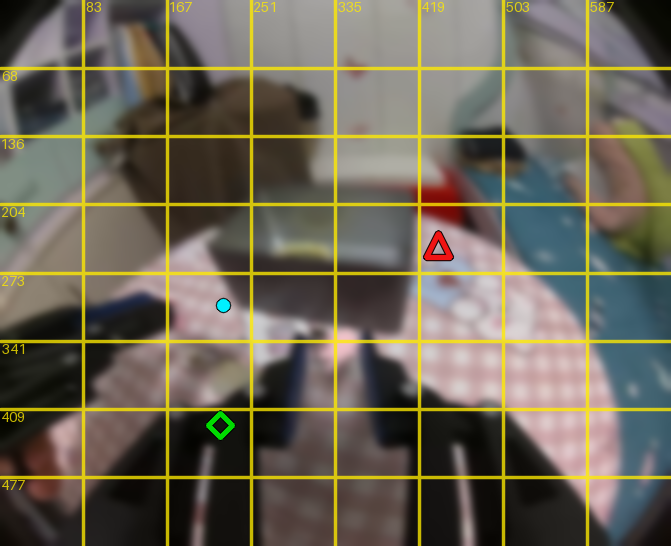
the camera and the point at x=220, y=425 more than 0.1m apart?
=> no
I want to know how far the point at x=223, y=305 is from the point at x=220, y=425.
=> 0.177m
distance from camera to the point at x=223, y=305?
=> 0.224m
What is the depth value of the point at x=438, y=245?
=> 0.244m
